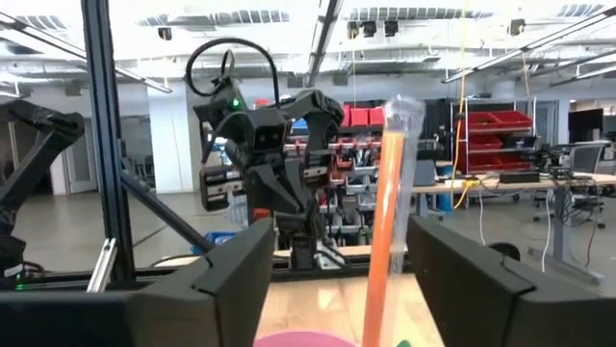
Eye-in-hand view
How far back from the lens is point 448,87?
A. 2.45 metres B. 4.94 metres C. 1.21 metres
Answer: B
how far is it point 354,233 to point 98,310
A. 2.35 metres B. 4.70 metres
Answer: A
How far is it from point 448,87 over to point 75,187?
A. 6.13 metres B. 10.44 metres C. 17.79 metres
Answer: A
Tell me the distance from the viewpoint to point 75,187.
A. 2.54 metres B. 4.88 metres C. 9.36 metres
Answer: B
Where along the depth axis is point 499,245, counting from the camera?
A. 0.92 metres B. 1.33 metres C. 0.64 metres D. 1.91 metres
Answer: C
